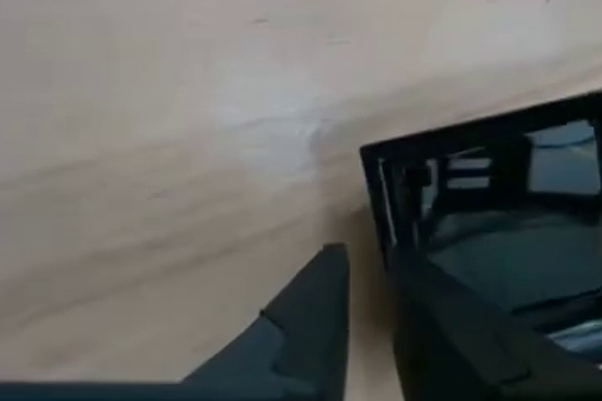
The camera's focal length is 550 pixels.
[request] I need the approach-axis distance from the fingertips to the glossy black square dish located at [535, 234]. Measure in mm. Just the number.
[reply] 9
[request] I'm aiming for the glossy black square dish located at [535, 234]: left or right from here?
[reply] right
